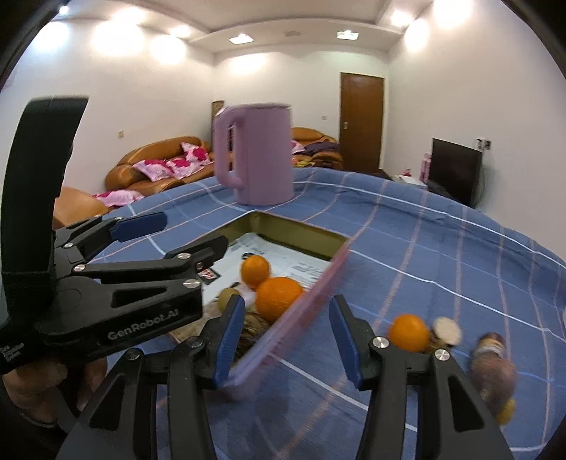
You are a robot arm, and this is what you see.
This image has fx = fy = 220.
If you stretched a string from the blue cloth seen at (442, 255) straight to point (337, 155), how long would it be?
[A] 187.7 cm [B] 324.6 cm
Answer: [B]
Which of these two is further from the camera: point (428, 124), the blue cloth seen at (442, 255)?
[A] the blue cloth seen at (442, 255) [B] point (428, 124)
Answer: [B]
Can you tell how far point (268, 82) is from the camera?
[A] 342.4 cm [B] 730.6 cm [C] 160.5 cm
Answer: [A]
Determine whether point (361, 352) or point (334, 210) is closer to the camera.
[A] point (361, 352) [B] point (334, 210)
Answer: [A]
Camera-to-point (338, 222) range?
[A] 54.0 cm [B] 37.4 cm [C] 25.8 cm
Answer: [B]
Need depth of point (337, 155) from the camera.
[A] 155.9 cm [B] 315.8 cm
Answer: [B]
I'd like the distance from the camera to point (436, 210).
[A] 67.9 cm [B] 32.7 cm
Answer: [B]
